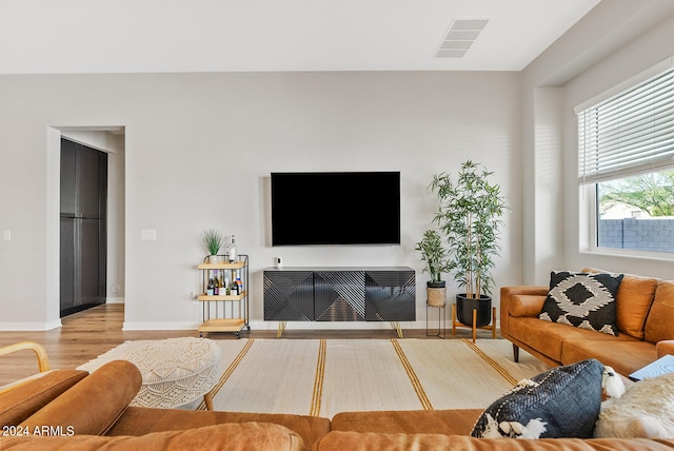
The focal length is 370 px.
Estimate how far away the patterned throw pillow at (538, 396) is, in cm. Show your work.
Endpoints: (479, 416), (599, 415)
Actual span ≈ 25.9 cm
Span in pixels = √((599 − 479)² + (416 − 415)²) = 120 px
Depth = focal length × actual span / span in pixels = 370 × 25.9 / 120 = 79.9 cm
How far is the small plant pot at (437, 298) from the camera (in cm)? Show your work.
Endpoints: (436, 287), (436, 307)
Actual span ≈ 20.4 cm
Span in pixels = 307 − 287 = 20 px
Depth = focal length × actual span / span in pixels = 370 × 20.4 / 20 = 377.4 cm
